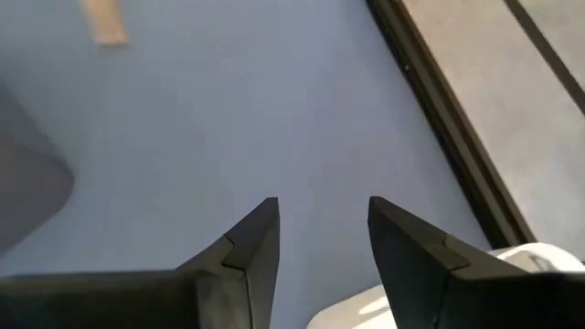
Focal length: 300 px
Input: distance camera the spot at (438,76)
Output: 23.3 cm
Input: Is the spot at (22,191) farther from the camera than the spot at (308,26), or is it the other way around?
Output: The spot at (308,26)
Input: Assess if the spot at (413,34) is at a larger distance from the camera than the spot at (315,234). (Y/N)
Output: Y
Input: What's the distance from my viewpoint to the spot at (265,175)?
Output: 21.6 cm
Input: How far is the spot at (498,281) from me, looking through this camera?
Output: 4.7 cm
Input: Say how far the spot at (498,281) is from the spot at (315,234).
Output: 16.3 cm
